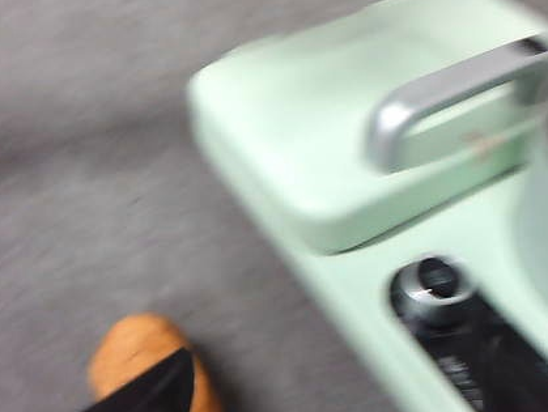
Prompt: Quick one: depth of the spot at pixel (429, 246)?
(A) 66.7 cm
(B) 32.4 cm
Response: B

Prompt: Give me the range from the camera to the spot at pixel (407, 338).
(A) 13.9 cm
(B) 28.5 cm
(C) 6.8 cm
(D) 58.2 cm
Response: B

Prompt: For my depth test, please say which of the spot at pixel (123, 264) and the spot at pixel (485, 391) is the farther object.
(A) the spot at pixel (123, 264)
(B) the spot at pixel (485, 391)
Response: A

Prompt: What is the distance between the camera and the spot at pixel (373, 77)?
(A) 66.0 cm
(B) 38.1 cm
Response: B

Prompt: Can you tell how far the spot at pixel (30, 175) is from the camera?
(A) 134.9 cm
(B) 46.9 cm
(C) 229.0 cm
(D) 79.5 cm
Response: B

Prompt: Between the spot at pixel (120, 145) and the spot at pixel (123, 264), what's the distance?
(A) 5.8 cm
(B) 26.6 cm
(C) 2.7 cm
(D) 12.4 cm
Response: D

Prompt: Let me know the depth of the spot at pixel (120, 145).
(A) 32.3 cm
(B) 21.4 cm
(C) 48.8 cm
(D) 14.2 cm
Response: C

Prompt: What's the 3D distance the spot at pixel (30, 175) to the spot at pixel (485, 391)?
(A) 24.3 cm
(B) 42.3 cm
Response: B

